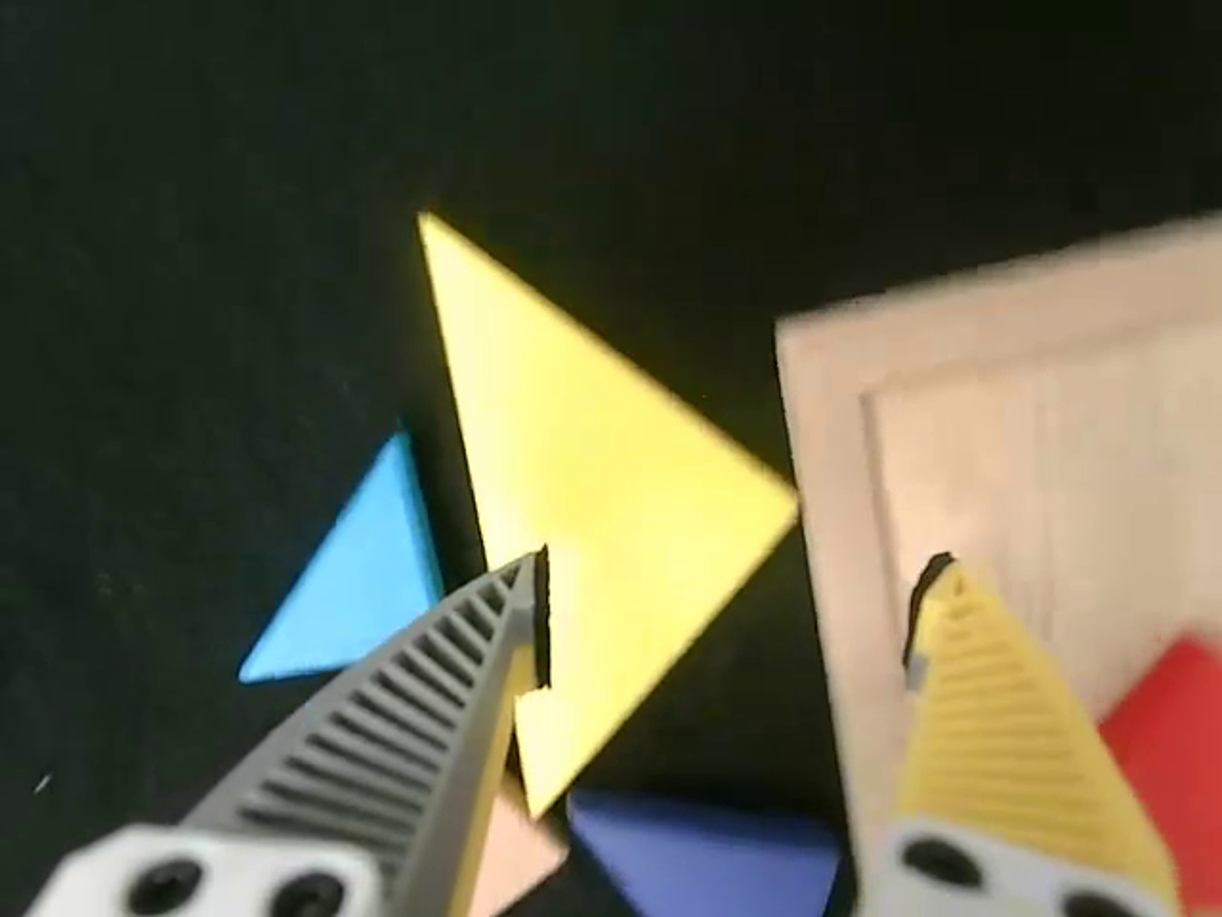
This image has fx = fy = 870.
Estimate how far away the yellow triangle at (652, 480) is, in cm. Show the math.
Actual span ≈ 4.5 cm
Edges: (476, 515), (759, 460)
Span in the image = √((759 − 476)² + (515 − 460)²) = 288 px
Depth = focal length × actual span ÷ span in the image = 870 × 4.5 ÷ 288 = 13.6 cm
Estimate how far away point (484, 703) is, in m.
0.099
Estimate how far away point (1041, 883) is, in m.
0.070
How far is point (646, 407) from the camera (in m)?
0.133
